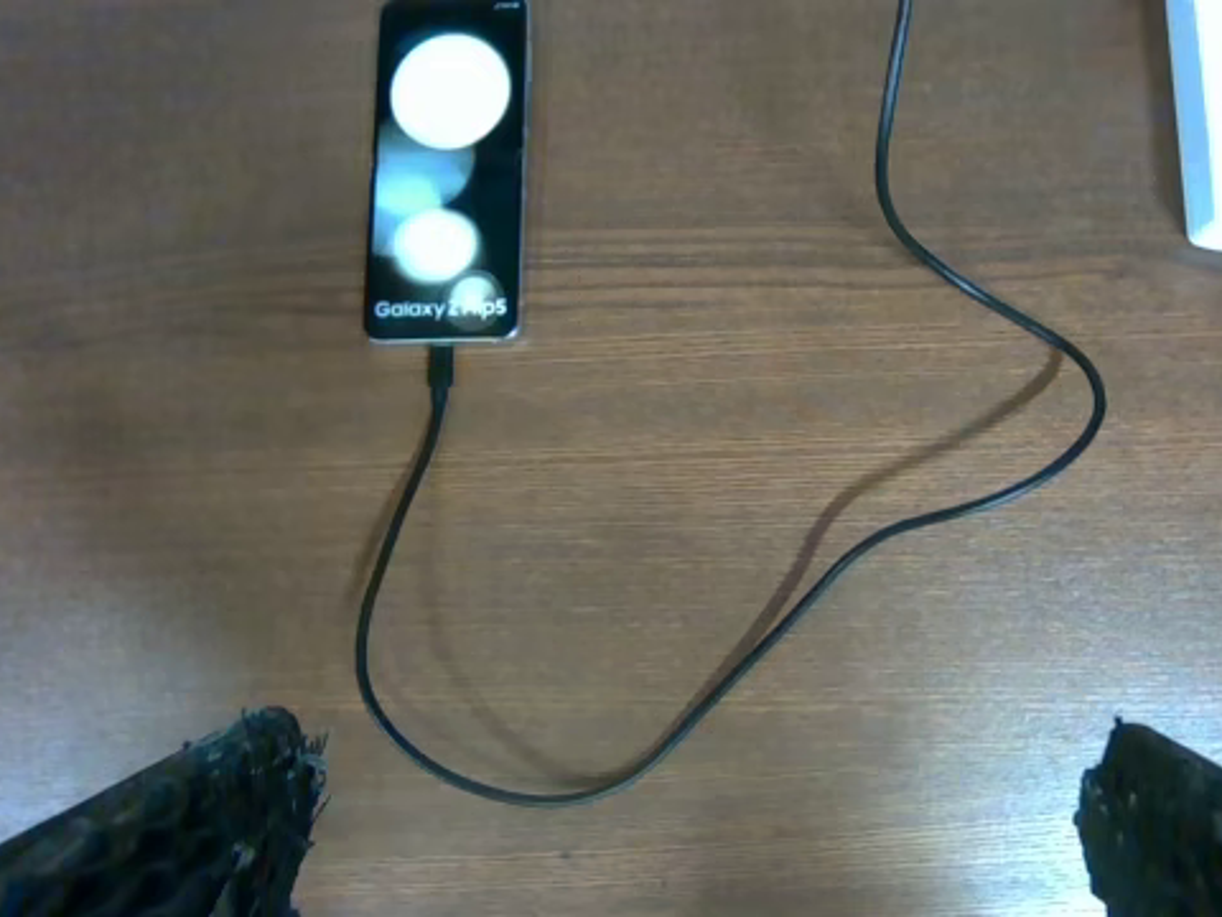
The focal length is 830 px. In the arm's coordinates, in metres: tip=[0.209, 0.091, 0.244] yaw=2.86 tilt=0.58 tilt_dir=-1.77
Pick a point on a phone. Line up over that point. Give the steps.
Phone: pixel (451, 47)
Spot straight below the gripper: (741, 630)
Gap right in the picture ~ -0.136 m
Gap up in the picture ~ 0.266 m
Picture right, in the arm's axes = (cos(yaw), sin(yaw)) = (cos(2.86), sin(2.86)) = (-0.961, 0.278)
Picture up, in the arm's axes = (-sin(yaw), cos(yaw)) = (-0.278, -0.961)
Move = gap right * picture right + gap up * picture up = -0.136 * (-0.961, 0.278) + 0.266 * (-0.278, -0.961) = (0.057, -0.293) m
Goal = tip + move = (0.209, 0.091) + (0.057, -0.293) = (0.266, -0.202) m
Length of the move = sqrt(0.057**2 + (-0.293)**2) = 0.298 m
Lined up before moving (within 0.02 m)? 0.298 >= 0.02, so no
